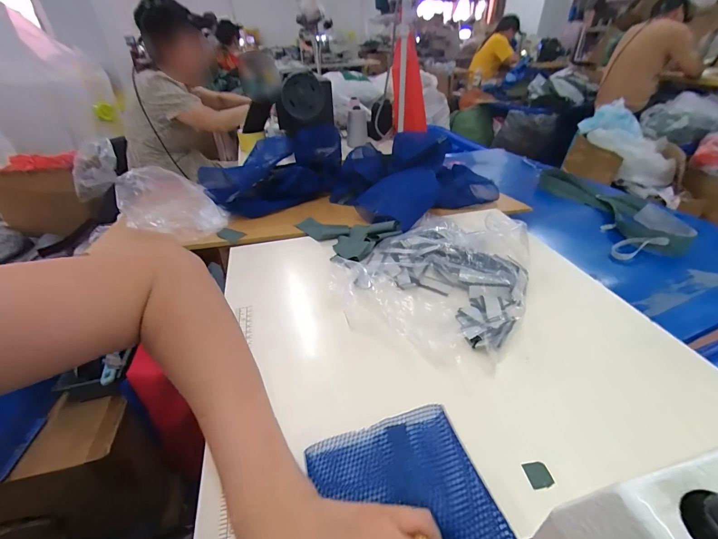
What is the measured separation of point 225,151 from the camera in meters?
1.315

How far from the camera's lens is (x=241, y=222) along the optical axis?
660 mm

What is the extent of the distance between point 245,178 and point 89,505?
67.1 cm

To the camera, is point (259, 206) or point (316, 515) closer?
point (316, 515)

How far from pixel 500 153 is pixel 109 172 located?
127.7 cm

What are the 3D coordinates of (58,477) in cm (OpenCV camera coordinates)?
(-45.9, 31.7, 50.5)

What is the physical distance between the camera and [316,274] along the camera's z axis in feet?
1.669

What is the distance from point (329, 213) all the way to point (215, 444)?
0.549 metres

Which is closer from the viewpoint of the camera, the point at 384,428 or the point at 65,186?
the point at 384,428

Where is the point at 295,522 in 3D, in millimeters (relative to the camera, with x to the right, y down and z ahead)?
(-42, 166, 217)

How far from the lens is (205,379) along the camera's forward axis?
0.816ft

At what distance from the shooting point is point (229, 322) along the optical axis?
29.3 cm

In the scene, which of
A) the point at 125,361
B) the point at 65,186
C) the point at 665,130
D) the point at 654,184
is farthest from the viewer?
the point at 665,130

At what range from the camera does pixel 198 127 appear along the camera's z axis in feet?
3.962

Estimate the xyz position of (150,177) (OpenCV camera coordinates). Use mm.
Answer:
(-369, -162, 584)

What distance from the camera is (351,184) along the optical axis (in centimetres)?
74.1

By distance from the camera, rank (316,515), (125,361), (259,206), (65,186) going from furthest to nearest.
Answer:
1. (65,186)
2. (259,206)
3. (125,361)
4. (316,515)

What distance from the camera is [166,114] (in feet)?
3.799

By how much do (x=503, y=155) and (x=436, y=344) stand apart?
111.9cm

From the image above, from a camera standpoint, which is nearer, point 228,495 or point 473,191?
point 228,495

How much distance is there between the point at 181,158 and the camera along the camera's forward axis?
1.327 m

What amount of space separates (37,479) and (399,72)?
3.761 ft

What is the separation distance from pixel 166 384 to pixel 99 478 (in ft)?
0.573
